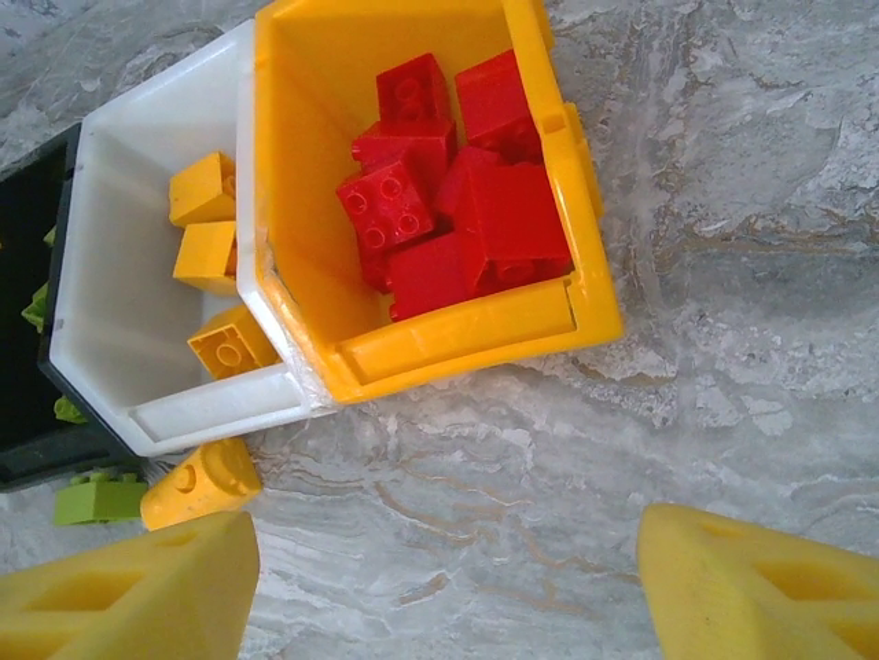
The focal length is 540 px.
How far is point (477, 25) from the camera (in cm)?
25.4
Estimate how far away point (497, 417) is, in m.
0.229
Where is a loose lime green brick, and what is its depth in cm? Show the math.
Pixel: (96, 497)
Edges: (99, 472), (101, 522)
Apparent size = √((101 − 99)² + (522 − 472)²) = 50 px
Real size ≈ 2.6 cm
Depth = focal length × real size / apparent size = 540 × 2.6 / 50 = 28.1 cm
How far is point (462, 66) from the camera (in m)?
0.275
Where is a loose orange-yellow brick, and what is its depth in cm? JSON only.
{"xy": [199, 484], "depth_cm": 25.2}
